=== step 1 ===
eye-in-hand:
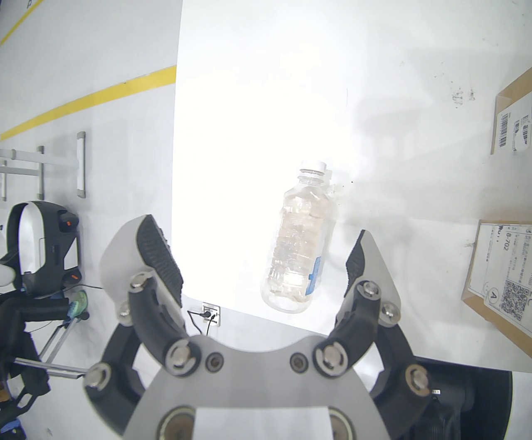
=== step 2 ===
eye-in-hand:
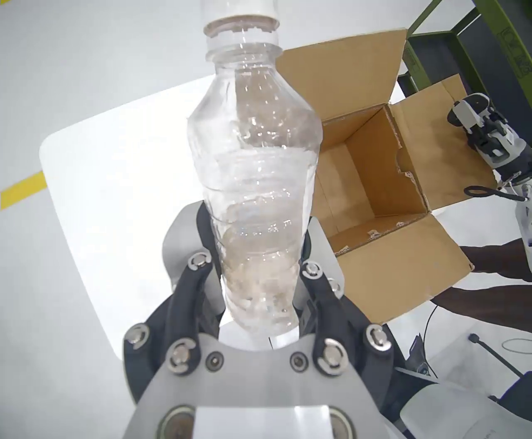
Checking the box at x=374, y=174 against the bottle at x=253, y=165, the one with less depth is the bottle.
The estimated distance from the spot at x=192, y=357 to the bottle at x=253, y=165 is sixty-eight millimetres.
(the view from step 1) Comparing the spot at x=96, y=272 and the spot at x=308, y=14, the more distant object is the spot at x=96, y=272.
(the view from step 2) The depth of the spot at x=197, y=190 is four hundred eighty-five millimetres.
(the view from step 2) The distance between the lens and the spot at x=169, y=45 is one thousand one hundred twenty millimetres.
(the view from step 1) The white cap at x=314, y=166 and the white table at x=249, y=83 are one hundred sixty-two millimetres apart.
